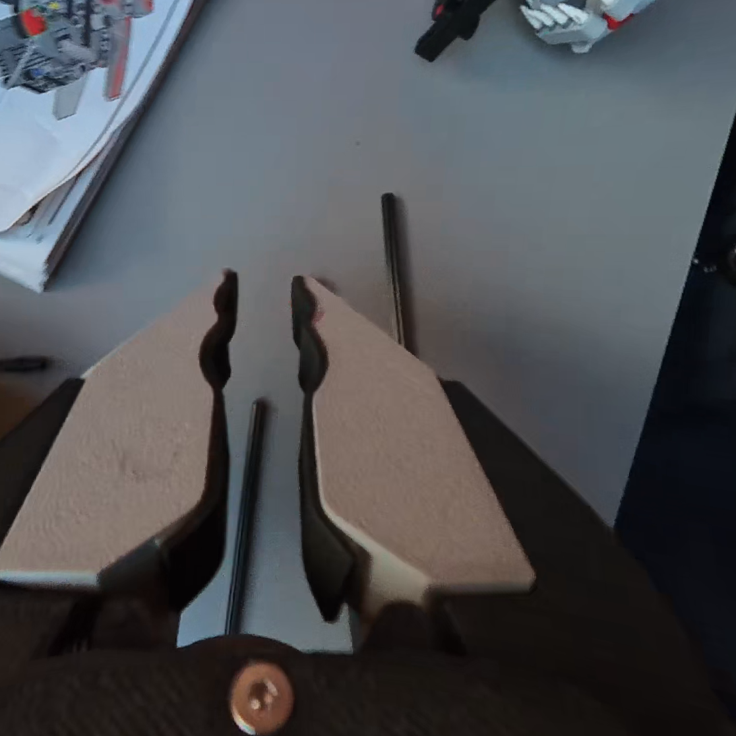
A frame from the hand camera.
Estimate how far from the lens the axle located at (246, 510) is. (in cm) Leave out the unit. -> 19.1
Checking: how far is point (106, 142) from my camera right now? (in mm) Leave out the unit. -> 176
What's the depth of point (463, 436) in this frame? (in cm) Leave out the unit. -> 8.9
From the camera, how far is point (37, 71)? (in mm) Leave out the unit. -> 176
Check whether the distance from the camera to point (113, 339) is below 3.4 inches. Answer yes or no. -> No.
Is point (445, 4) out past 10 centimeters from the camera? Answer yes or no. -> Yes.
